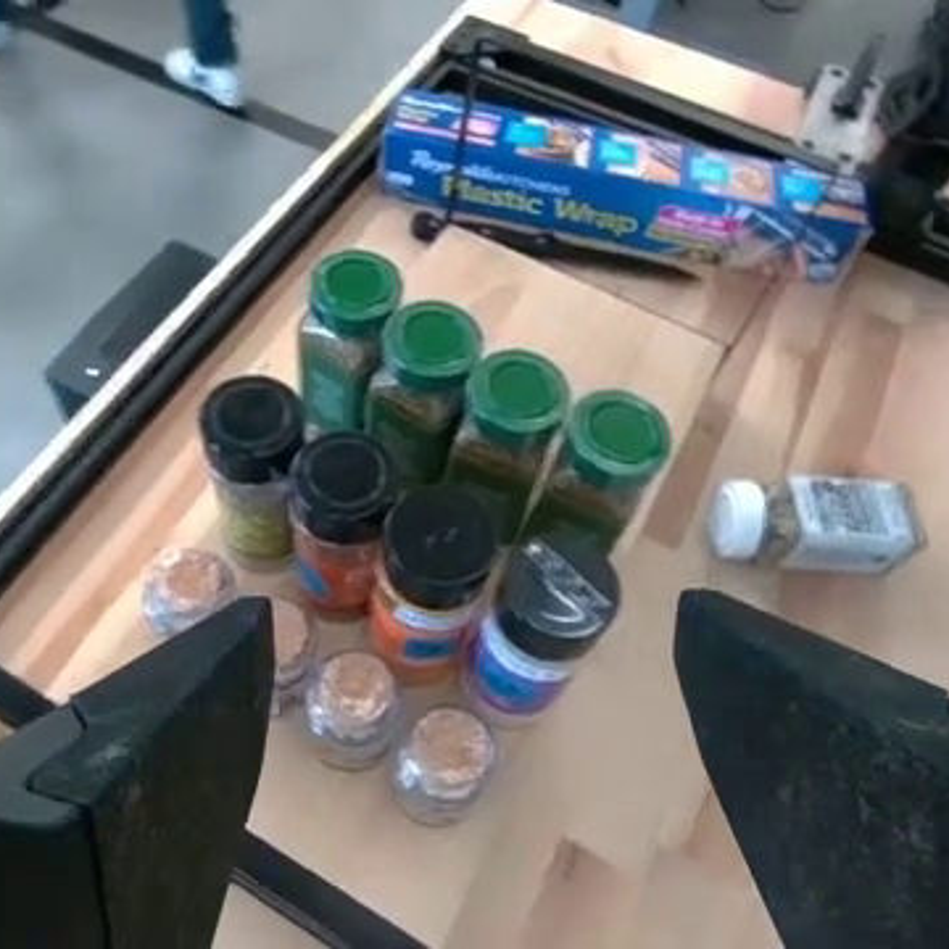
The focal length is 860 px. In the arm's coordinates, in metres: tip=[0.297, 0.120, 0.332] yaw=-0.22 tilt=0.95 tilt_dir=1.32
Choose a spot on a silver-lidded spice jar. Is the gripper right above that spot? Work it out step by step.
Silver-lidded spice jar: at (351, 697)
Spot straight below the gripper: (379, 939)
Offset right in the image ≈ -0.016 m
Offset up in the image ≈ 0.075 m
Image right, in the arm's axes = (cos(yaw), sin(yaw)) = (cos(-0.22), sin(-0.22)) = (0.976, -0.218)
Image up, in the arm's axes = (-sin(yaw), cos(yaw)) = (0.218, 0.976)
Move = offset right * image right + offset up * image up = -0.016 * (0.976, -0.218) + 0.075 * (0.218, 0.976) = (0.001, 0.077) m
Goal = tip + move = (0.297, 0.120) + (0.001, 0.077) = (0.298, 0.197) m
Distance to move = sqrt(0.001^2 + 0.077^2) = 0.077 m
Lined up (within 0.02 m)? 0.077 >= 0.02, so no
